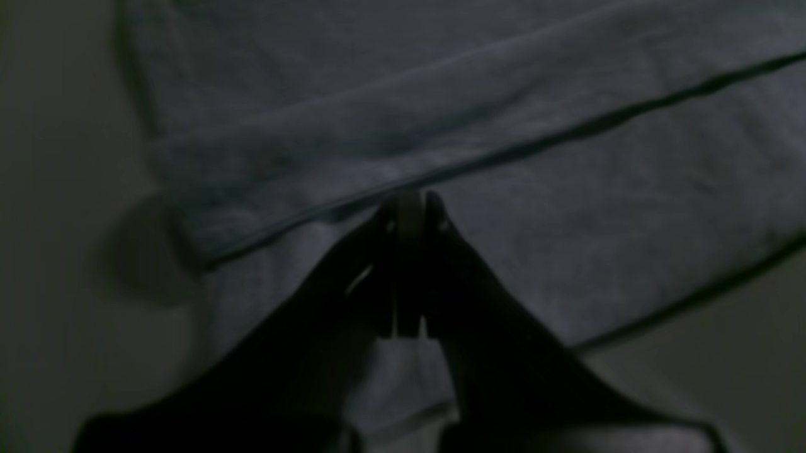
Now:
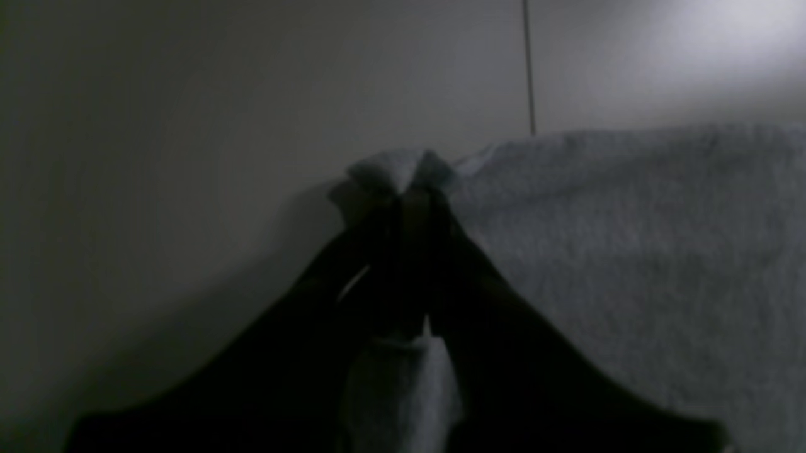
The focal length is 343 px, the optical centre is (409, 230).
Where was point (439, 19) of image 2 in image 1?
out of view
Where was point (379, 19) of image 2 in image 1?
out of view
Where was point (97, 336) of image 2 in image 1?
[15, 161]
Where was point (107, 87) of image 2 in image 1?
[17, 29]
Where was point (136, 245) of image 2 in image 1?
[34, 104]
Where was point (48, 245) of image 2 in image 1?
out of view
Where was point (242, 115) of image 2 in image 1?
[87, 18]
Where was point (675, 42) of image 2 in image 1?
out of view
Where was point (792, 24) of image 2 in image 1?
out of view
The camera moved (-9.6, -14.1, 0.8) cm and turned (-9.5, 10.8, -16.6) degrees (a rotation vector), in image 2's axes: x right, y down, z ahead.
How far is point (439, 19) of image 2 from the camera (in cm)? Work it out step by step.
Same point in image 1: out of view, so can't triangulate
Estimated depth ≈ 12.0 cm
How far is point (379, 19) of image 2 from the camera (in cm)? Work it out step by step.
Same point in image 1: out of view, so can't triangulate
Estimated depth ≈ 11.6 cm
